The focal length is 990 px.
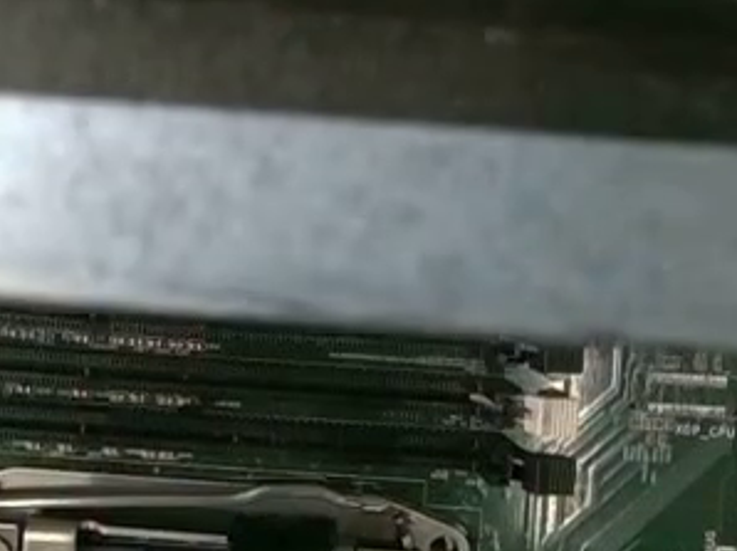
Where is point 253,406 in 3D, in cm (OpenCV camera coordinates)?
(-2.1, 2.4, 18.0)

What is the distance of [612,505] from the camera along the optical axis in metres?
0.19

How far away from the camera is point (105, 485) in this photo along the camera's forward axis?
17.6cm

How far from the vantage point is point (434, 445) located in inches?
7.30

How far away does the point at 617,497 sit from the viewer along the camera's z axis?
0.19 meters

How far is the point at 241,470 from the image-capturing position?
180mm

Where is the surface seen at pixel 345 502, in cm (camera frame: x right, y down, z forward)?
(-0.5, 4.0, 18.1)

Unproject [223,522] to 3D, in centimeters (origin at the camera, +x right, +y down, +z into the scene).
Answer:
(-2.6, 4.4, 17.8)

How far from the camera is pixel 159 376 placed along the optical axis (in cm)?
17.7

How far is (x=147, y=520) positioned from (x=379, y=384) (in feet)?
0.16

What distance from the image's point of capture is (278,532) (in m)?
0.15

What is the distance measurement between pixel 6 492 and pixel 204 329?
4.6 cm

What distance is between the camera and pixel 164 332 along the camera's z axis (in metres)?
0.17

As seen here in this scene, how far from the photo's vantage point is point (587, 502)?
0.19 metres
